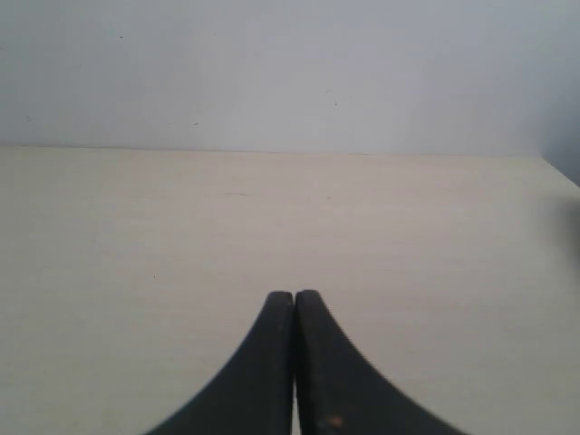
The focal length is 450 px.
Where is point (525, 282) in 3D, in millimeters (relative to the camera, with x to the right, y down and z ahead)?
(236, 82, 450)

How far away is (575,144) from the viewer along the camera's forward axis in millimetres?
701

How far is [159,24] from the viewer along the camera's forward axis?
60.5cm

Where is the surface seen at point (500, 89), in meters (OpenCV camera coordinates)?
(0.307, -0.161, 0.653)

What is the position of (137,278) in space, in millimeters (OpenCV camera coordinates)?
(-145, 75, 431)

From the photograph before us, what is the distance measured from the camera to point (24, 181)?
0.596 meters

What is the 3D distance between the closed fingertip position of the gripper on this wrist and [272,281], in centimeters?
31.7

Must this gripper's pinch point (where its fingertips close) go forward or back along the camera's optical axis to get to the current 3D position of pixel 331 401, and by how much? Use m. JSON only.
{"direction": "back", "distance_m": 0.051}

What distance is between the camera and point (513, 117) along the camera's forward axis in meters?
0.676

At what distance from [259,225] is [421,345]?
0.746 feet

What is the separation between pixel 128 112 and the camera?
2.201 ft

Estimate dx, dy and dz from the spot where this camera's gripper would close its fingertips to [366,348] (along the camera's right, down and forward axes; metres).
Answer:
(0.062, 0.087, 0.245)

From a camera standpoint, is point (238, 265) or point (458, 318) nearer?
point (458, 318)

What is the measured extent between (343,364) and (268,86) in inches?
23.76

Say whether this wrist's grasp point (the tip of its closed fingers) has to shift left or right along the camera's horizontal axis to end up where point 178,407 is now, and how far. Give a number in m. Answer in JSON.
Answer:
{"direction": "left", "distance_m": 0.078}

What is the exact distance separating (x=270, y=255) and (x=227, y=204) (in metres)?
0.120

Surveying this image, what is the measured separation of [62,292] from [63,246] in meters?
0.078

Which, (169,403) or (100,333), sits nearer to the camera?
(169,403)

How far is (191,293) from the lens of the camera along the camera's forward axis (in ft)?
1.363

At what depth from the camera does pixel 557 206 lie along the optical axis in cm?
59.2

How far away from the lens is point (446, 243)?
503 mm

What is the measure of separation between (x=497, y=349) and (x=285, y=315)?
335 millimetres

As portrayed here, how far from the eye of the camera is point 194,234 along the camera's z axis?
50.0 cm

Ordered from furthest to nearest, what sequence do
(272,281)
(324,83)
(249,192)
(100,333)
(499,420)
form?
(324,83)
(249,192)
(272,281)
(100,333)
(499,420)

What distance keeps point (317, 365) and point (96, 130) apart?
2.257 ft

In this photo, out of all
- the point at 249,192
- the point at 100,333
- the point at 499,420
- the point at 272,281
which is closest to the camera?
the point at 499,420

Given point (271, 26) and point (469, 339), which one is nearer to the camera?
point (469, 339)
